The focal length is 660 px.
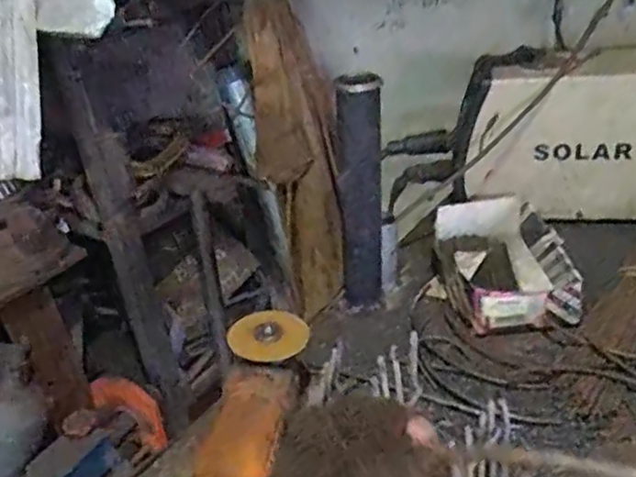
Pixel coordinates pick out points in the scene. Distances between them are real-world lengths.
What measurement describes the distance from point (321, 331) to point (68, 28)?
654mm

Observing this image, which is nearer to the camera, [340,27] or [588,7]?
[588,7]

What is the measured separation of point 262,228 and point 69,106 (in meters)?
0.50

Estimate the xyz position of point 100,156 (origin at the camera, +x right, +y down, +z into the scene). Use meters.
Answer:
(-0.430, -0.163, 1.299)

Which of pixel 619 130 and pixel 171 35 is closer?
pixel 619 130

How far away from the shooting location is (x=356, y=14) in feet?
4.28

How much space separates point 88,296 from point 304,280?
600mm

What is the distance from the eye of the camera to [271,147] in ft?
4.17

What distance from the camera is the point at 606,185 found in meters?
0.93

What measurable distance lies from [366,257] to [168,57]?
765mm

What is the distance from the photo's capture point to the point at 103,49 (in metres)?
1.20

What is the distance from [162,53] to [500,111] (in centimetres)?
74.5

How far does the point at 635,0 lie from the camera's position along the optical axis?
964 mm

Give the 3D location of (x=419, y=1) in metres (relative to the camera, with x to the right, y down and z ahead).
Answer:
(0.184, -0.429, 1.186)

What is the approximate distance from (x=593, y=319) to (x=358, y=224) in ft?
0.97

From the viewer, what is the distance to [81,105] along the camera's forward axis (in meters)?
1.33

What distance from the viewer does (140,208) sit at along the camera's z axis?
1395 millimetres

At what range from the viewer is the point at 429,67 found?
48.89 inches

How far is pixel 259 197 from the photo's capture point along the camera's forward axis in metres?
1.50

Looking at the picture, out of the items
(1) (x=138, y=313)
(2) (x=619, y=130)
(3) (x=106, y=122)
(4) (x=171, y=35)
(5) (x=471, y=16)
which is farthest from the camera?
(1) (x=138, y=313)

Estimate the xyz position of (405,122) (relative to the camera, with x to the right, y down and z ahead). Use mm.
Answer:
(176, -234, 1323)

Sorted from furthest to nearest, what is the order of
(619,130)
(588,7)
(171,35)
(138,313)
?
(138,313)
(171,35)
(588,7)
(619,130)

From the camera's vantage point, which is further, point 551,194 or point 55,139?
point 55,139
